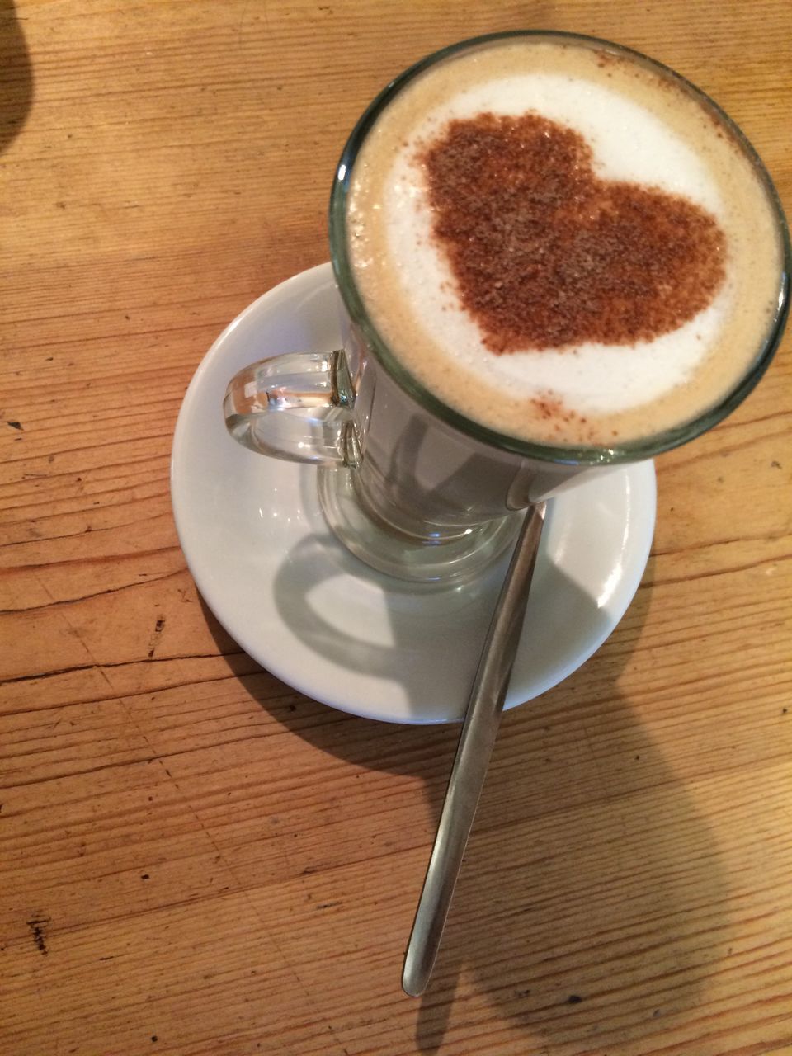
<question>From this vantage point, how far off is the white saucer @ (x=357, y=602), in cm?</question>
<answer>25.4 cm.</answer>
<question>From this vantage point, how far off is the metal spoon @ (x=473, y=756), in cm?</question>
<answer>24.1 cm.</answer>
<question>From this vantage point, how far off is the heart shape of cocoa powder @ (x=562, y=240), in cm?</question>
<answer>19.2 cm.</answer>
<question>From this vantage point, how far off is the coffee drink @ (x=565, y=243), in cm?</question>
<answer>19.2 cm.</answer>
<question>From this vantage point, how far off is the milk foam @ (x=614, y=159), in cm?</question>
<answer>20.3 cm.</answer>
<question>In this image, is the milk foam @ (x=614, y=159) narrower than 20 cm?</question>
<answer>Yes.</answer>
